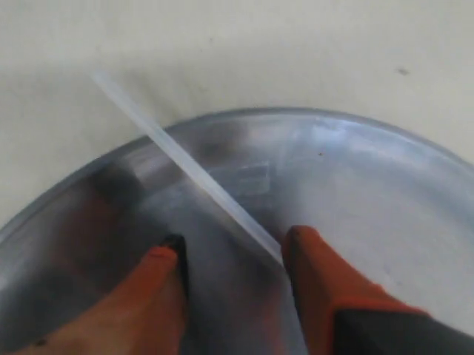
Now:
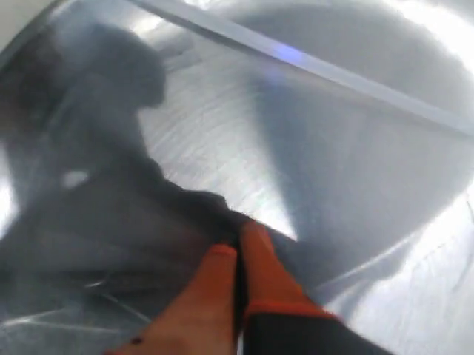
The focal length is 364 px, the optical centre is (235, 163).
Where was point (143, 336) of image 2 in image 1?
on the gripper
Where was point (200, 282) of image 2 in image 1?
on the gripper
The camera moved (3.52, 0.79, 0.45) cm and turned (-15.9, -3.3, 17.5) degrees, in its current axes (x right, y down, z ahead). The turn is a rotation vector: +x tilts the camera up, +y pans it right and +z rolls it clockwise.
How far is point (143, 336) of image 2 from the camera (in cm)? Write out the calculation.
Match in image 1: it moves with the camera, so can't triangulate
Estimated depth ≈ 6.4 cm
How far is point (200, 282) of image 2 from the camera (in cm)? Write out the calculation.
Match in image 1: it moves with the camera, so can't triangulate
Estimated depth ≈ 8.5 cm
